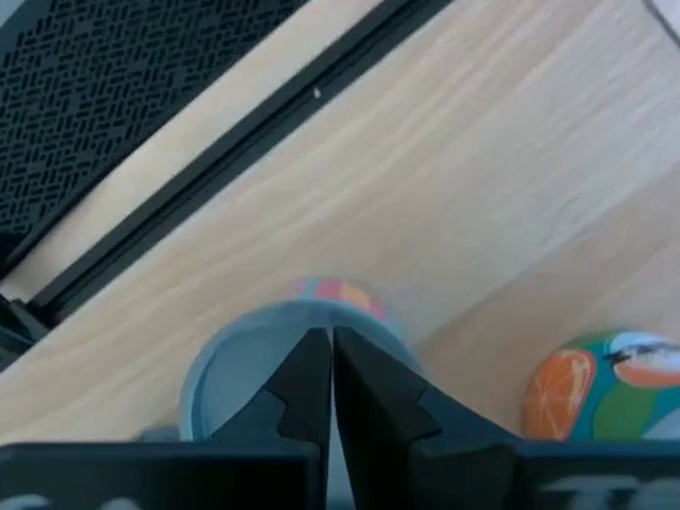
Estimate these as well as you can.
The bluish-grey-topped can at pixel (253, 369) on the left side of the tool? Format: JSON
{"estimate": true}
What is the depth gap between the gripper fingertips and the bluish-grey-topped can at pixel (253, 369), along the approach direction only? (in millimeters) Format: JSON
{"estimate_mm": 13}
